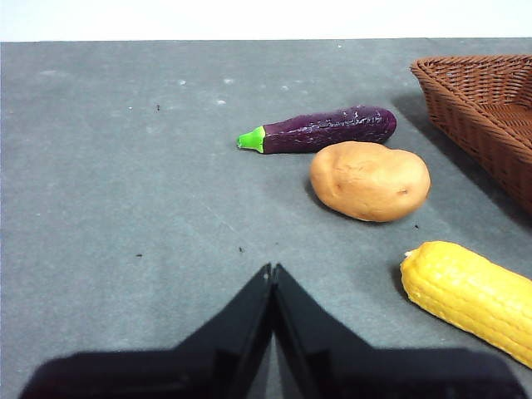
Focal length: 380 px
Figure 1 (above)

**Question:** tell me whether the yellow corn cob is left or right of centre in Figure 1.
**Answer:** right

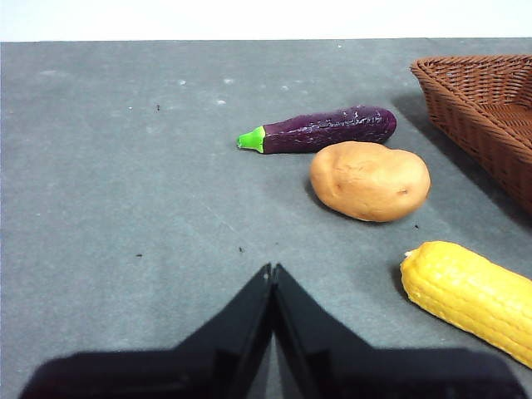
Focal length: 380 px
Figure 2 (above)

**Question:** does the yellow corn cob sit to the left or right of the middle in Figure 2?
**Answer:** right

